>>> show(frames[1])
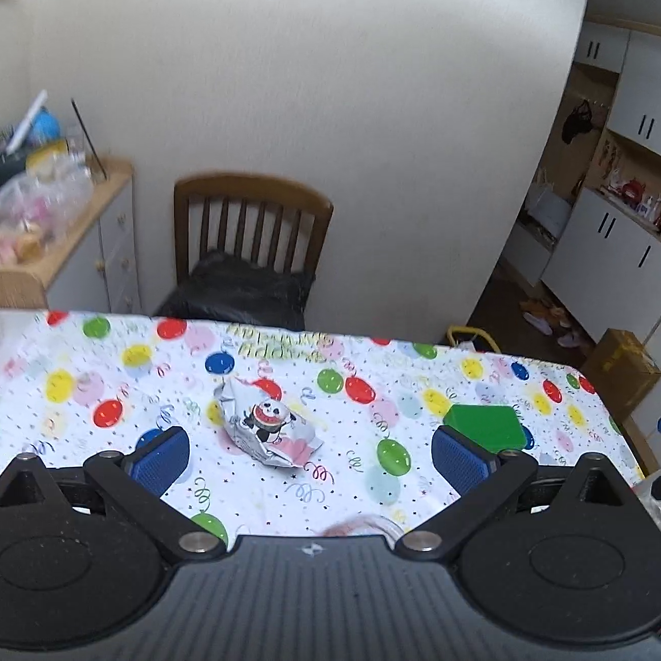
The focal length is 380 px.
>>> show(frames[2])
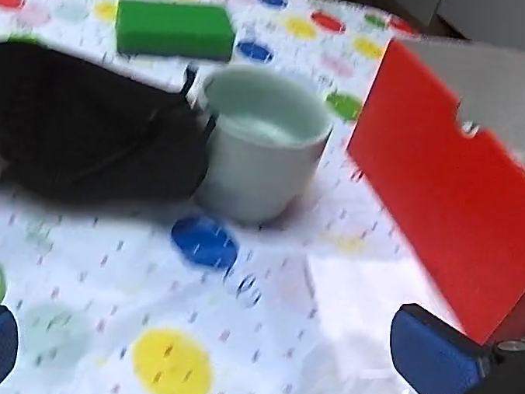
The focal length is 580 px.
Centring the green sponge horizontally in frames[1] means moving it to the left.
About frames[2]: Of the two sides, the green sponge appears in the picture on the left.
